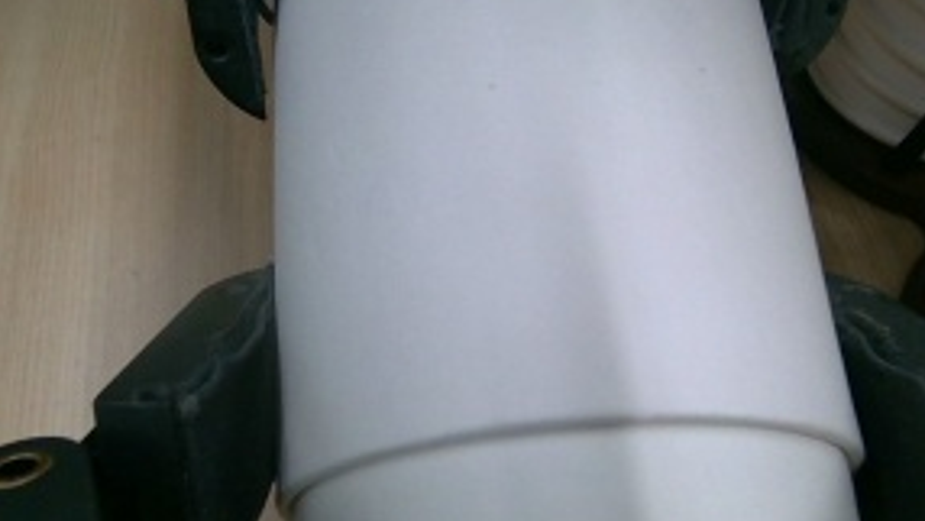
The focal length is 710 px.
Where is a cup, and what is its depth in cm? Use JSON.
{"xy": [551, 211], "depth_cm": 6.7}
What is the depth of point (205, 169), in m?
0.221
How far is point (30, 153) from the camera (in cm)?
22.5
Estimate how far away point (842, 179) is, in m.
0.210
